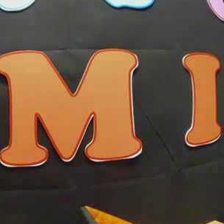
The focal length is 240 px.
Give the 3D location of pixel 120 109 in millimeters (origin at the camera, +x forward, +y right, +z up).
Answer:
(635, 24, 9)

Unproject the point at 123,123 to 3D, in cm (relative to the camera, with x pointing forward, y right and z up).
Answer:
(63.8, 3.1, -3.3)

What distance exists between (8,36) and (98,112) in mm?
345

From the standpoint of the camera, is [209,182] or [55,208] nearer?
[55,208]

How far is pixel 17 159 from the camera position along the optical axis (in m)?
0.557

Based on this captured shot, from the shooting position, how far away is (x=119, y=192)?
0.668 meters

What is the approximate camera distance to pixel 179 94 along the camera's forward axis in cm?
71.3

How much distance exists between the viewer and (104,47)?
0.639 metres

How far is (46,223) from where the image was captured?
0.609 meters

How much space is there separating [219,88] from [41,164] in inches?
25.48

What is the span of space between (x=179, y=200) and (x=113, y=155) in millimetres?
329

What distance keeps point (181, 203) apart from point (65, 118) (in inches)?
20.69

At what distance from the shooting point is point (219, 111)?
2.542 feet

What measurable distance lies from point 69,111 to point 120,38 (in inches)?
11.13

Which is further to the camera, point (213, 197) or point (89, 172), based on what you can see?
point (213, 197)

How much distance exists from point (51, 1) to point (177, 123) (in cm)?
56.5

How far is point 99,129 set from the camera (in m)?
0.617

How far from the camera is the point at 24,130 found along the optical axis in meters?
0.561

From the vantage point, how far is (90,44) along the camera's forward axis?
628mm

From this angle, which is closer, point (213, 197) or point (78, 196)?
point (78, 196)

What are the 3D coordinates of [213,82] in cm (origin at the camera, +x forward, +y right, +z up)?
(76.8, 36.5, 10.7)
